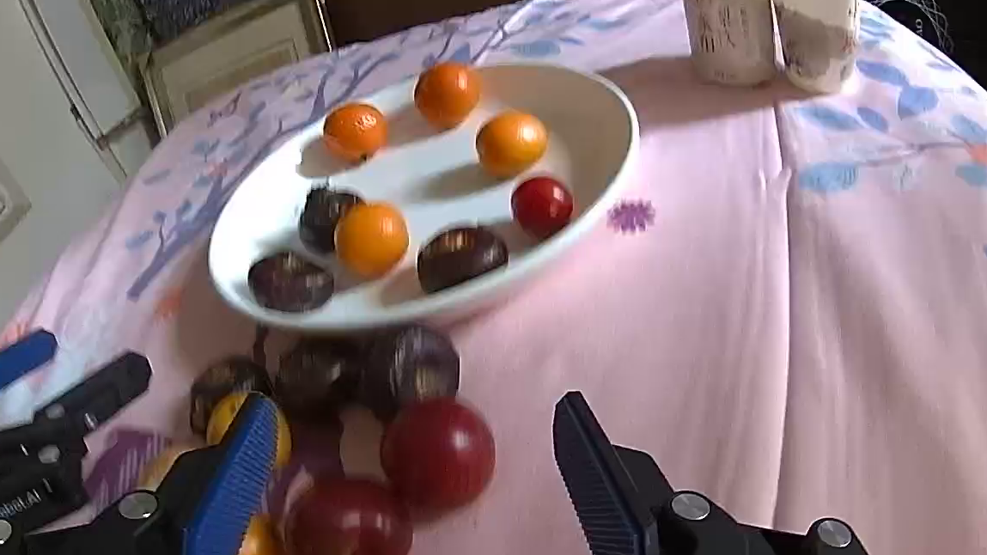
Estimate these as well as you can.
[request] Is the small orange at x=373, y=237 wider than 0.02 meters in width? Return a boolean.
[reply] true
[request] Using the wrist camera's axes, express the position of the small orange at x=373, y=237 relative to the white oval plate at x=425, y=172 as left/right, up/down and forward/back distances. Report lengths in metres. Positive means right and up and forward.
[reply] (-0.026, -0.047, -0.086)
